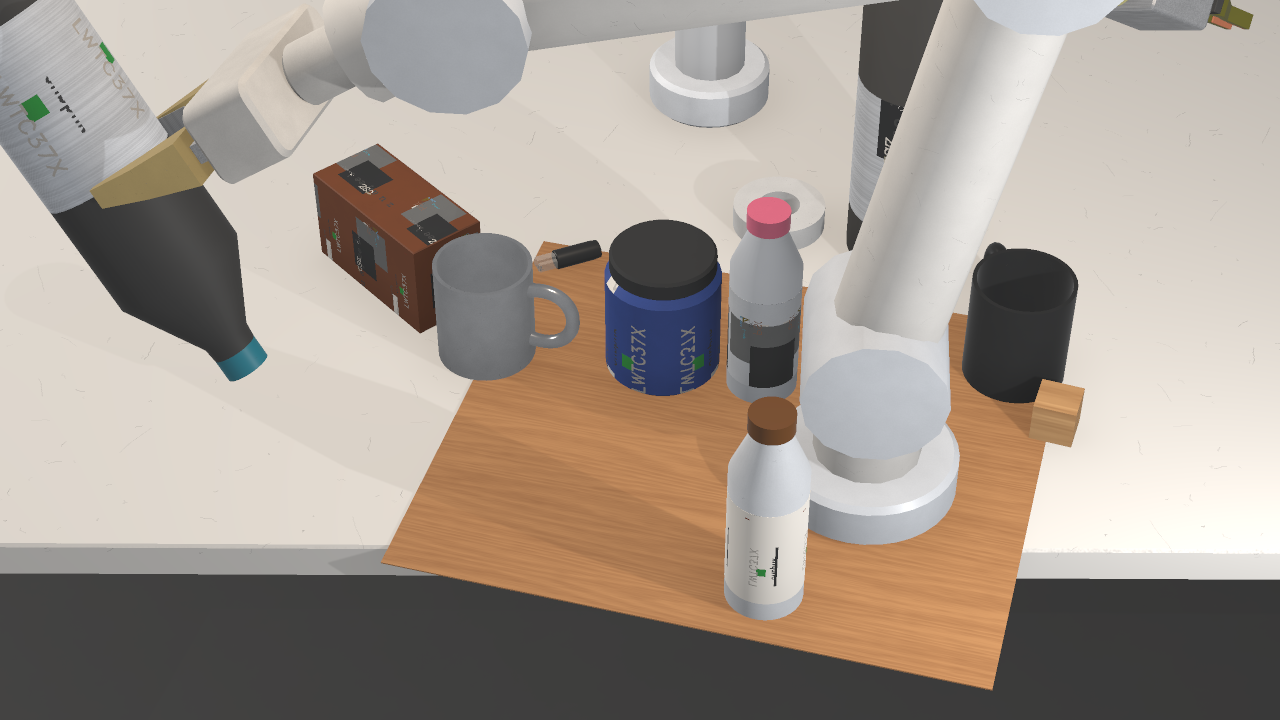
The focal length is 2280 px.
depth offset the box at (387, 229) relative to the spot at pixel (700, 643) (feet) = -3
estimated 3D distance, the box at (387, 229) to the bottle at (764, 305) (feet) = 1
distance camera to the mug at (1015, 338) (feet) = 5
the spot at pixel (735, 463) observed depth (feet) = 5
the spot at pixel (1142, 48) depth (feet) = 6
